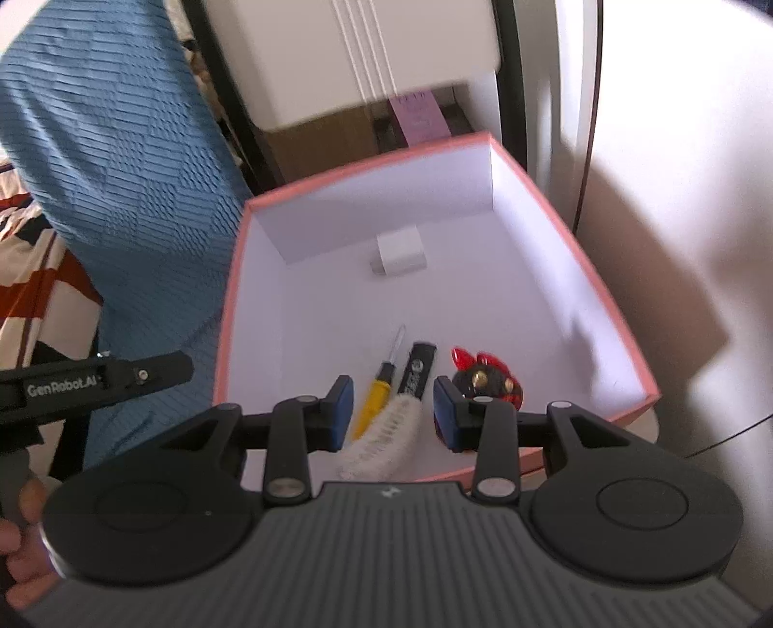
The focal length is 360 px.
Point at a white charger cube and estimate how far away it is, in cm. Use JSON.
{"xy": [400, 251], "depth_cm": 41.5}
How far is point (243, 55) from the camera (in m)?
0.280
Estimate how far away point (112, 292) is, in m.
0.468
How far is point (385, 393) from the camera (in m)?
0.337
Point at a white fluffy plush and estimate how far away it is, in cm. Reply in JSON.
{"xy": [387, 435], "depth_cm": 29.3}
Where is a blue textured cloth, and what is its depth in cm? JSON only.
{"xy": [111, 160], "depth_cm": 33.6}
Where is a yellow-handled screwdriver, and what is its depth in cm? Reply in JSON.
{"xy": [378, 396], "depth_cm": 33.1}
